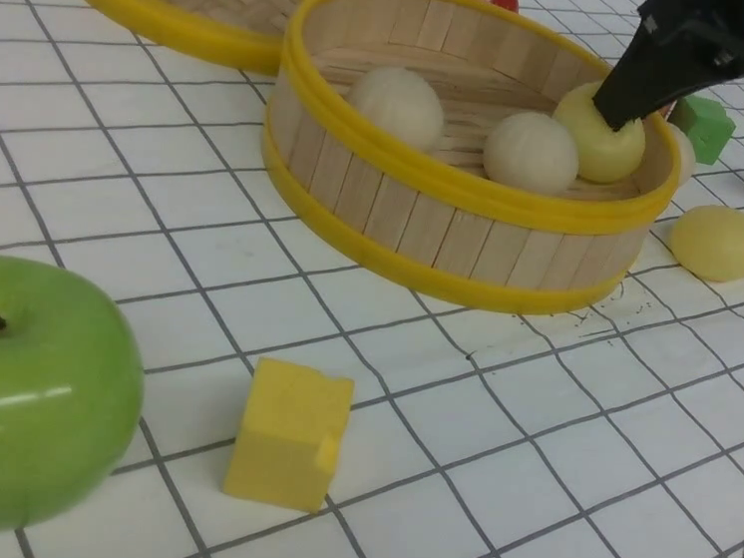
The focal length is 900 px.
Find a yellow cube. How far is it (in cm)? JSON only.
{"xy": [282, 466], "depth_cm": 29.8}
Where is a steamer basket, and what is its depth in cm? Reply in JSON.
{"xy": [495, 247], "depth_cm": 40.9}
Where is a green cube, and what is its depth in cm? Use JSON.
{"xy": [698, 115], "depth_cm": 62.2}
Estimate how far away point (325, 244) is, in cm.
43.0
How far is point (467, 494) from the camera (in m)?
0.344
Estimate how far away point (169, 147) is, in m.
0.442
